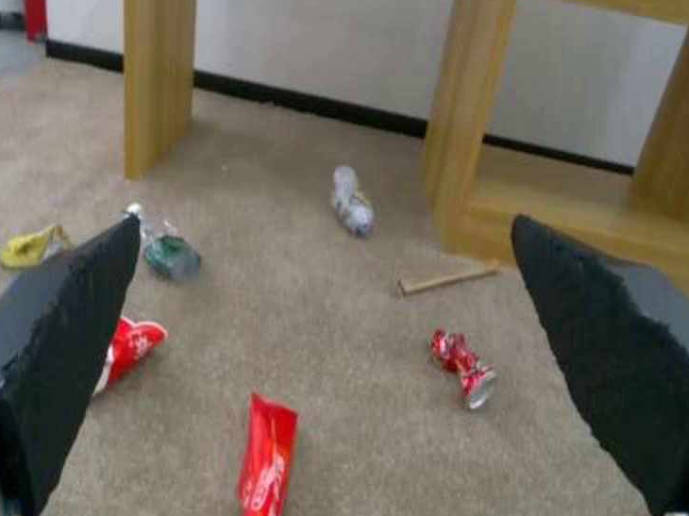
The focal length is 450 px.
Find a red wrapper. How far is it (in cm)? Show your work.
Pixel: (272, 422)
Edges: (243, 462), (289, 469)
Apparent size = sqrt((289 - 243)^2 + (469 - 462)^2) = 47 px
True size ≈ 4.9 cm
Distance = focal length * true size / apparent size = 450 * 4.9 / 47 = 46.9 cm
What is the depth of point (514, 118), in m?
1.434
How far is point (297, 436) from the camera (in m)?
0.527
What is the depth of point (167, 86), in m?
1.067
